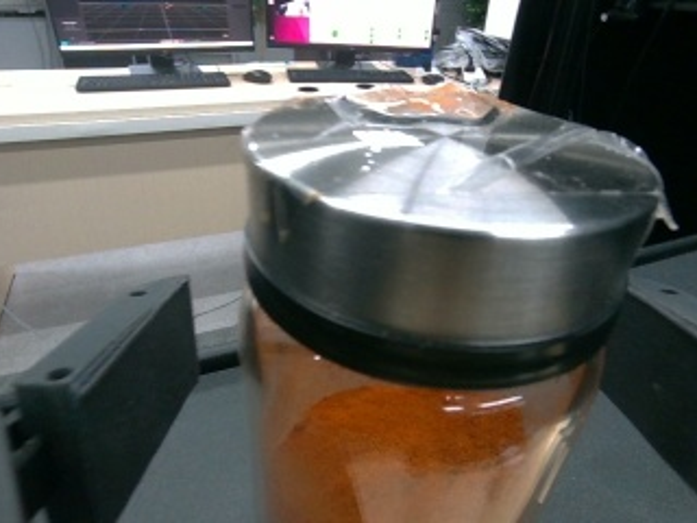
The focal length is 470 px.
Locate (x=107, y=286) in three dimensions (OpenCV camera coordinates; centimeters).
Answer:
(-91.9, 9.6, 181.8)

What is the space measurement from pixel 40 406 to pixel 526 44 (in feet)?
3.34

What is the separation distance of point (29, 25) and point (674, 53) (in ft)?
13.95

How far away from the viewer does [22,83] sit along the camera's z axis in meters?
1.47

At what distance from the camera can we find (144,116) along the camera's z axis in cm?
129.1

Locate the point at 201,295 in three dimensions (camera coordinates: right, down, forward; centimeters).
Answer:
(-55.2, 12.7, 178.9)

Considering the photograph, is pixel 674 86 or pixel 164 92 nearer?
pixel 674 86

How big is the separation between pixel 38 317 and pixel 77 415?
1913 mm

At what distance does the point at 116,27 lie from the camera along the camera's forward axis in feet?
5.64

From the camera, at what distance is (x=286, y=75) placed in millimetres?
1710

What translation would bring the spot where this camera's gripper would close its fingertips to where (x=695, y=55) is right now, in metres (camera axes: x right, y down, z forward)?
(0.667, -0.410, 0.791)

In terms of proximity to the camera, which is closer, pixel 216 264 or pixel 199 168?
pixel 199 168

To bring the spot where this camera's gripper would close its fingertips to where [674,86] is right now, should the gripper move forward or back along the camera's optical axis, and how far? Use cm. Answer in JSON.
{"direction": "forward", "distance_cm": 84.1}

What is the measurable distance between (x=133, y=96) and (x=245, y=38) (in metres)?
0.59

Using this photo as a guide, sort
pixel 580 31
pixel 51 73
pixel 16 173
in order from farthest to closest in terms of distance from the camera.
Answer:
pixel 51 73
pixel 16 173
pixel 580 31

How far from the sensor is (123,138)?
129.1 cm

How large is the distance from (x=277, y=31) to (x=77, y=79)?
2.309 feet

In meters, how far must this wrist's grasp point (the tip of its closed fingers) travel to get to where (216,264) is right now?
1.93

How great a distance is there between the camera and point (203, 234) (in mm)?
1532

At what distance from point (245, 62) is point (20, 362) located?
1314 mm

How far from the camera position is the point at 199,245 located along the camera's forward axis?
2093 millimetres

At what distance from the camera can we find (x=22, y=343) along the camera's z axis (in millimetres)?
1546

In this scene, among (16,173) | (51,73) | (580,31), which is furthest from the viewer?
(51,73)

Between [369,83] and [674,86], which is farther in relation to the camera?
[369,83]

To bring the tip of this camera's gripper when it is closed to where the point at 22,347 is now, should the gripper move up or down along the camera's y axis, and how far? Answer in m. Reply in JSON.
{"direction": "down", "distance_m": 0.270}

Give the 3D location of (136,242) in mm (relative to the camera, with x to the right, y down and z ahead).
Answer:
(-654, -57, 1468)

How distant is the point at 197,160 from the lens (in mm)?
1399
